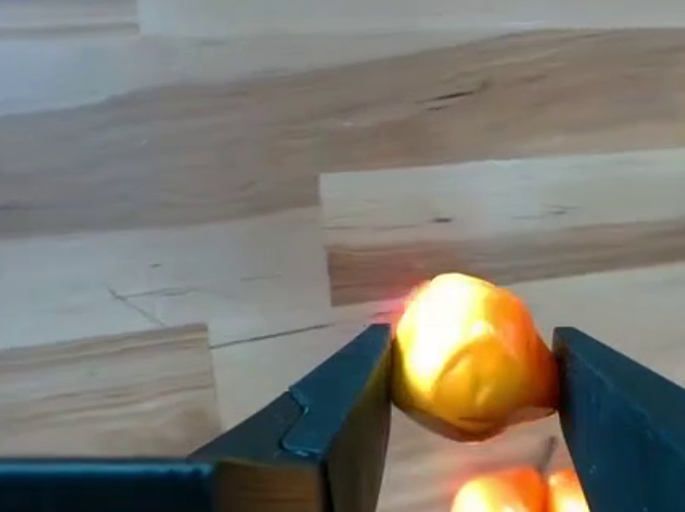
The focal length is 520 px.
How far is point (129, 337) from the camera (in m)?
0.160
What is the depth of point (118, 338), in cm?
15.9
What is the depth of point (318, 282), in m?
0.171
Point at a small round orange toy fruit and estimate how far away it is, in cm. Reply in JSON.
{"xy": [469, 358], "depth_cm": 8.4}
